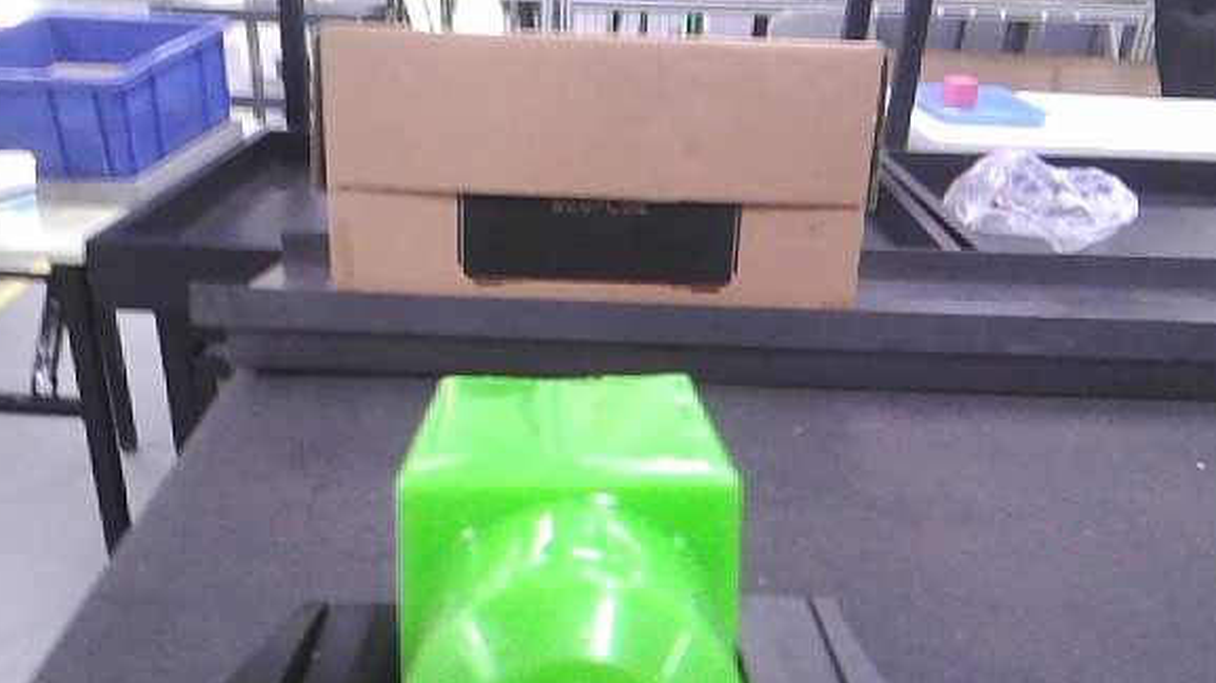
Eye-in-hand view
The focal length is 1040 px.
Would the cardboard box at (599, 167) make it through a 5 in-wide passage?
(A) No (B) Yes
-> A
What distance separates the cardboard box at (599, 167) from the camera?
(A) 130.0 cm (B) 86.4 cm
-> B
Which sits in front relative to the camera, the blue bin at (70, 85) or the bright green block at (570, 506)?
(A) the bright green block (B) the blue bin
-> A
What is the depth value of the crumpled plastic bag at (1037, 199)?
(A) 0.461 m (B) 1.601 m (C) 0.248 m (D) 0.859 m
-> B
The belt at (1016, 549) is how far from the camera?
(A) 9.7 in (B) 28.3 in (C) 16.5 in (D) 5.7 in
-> B
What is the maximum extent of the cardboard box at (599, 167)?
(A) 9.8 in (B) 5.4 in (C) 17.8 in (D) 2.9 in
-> C
